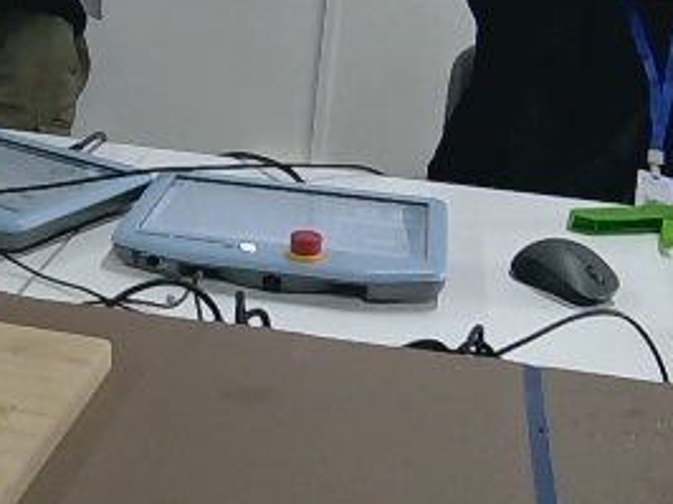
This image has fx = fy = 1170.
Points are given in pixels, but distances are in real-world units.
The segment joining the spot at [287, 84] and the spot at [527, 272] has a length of 156cm.
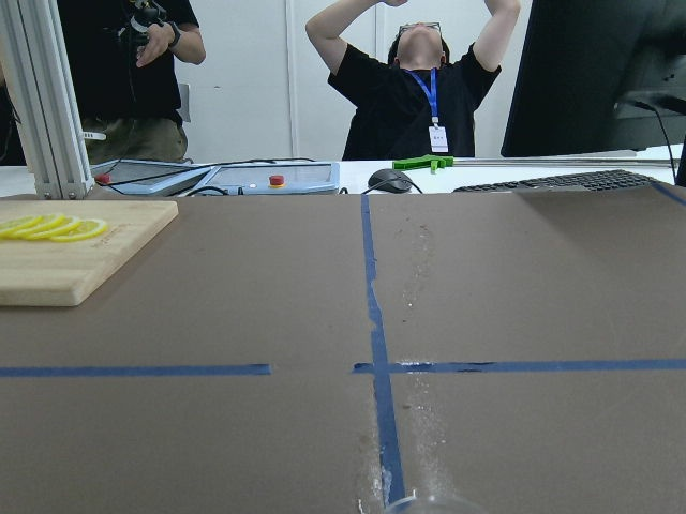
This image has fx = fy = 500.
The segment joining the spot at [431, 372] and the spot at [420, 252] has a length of 20cm.
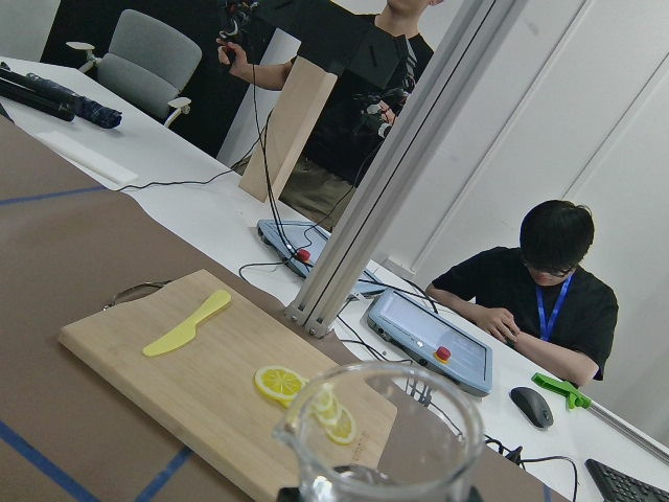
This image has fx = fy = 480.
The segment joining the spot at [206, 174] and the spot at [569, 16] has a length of 180cm.
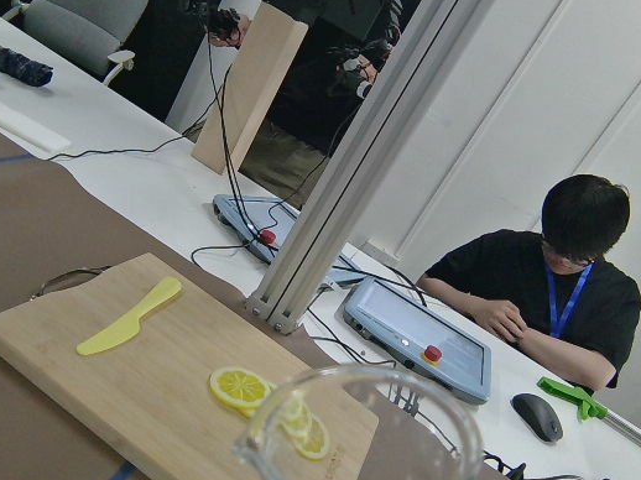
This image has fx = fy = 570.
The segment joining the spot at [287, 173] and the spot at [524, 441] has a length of 97cm.
